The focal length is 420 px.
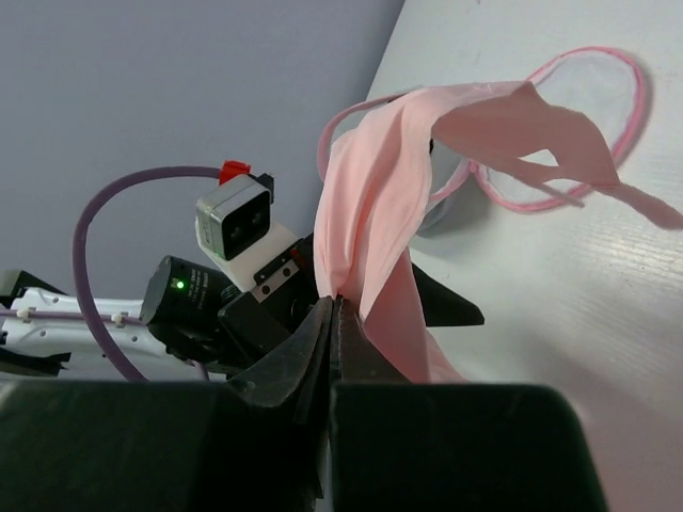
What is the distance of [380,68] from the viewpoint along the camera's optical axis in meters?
0.791

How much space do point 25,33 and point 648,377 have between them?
856 mm

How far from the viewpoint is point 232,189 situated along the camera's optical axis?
0.259 meters

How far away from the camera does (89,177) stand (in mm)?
693

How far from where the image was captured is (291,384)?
2.87 inches

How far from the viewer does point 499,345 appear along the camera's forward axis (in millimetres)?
385

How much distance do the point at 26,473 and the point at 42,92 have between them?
2.623 feet

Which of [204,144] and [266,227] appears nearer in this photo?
[266,227]

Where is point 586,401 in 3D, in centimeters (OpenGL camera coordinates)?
(17.3, -10.8, -30.5)

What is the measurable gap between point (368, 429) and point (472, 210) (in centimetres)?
45.7

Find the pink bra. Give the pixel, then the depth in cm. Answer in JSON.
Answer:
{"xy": [375, 204], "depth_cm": 16.1}

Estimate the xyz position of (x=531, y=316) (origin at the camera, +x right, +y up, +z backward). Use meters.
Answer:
(0.158, -0.054, -0.364)

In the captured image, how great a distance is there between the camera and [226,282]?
1.090 feet

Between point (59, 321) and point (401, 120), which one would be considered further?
point (59, 321)

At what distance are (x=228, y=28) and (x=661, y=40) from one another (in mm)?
637

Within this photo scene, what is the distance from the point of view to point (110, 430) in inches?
1.24

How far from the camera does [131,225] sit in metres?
0.737

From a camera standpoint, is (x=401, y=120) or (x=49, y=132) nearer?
(x=401, y=120)
